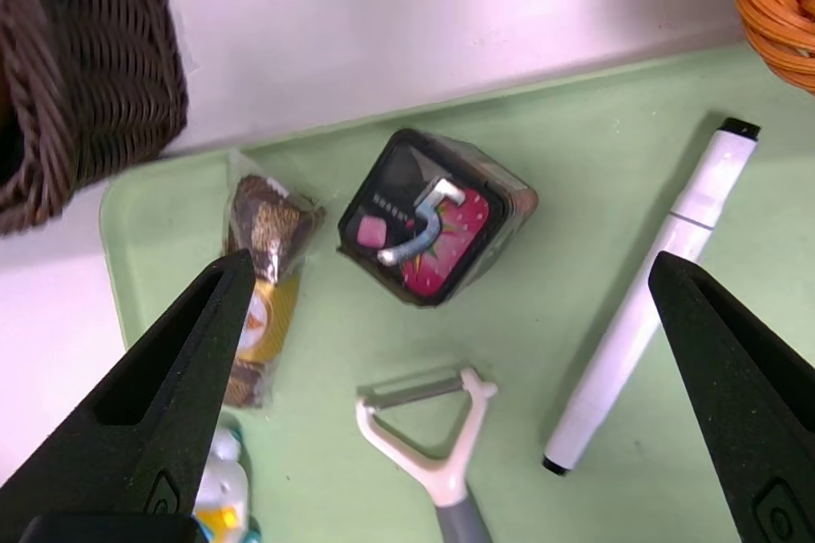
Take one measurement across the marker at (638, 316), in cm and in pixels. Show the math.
True span ≈ 15.0 cm
Edge pixels: (555, 472), (744, 122)
Span in the image = √((744 − 555)² + (472 − 122)²) = 398 px
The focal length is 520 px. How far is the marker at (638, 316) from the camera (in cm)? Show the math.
Depth = focal length × true span / span in the image = 520 × 15.0 / 398 = 19.6 cm
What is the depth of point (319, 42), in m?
0.243
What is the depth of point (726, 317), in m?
0.103
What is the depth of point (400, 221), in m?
0.154
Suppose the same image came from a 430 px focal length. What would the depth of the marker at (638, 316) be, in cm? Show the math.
Depth = focal length × true span / span in the image = 430 × 15.0 / 398 = 16.2 cm
